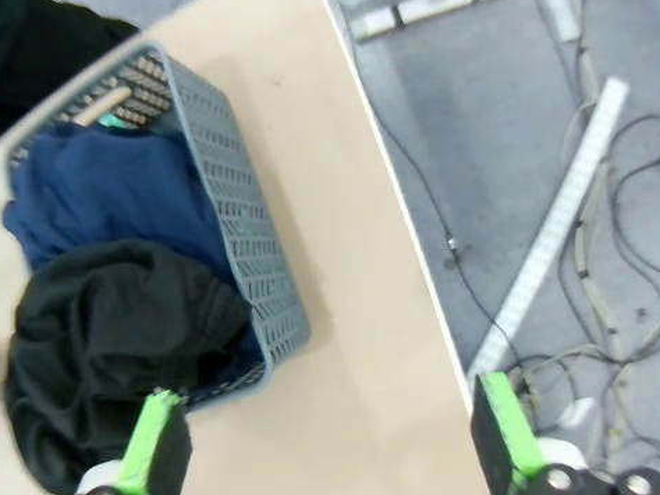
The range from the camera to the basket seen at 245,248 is 40 centimetres.
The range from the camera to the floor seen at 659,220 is 116 centimetres.
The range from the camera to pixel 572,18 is 120 centimetres.
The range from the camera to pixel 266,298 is 40 centimetres.
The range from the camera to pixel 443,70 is 131 centimetres.
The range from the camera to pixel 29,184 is 37 centimetres.
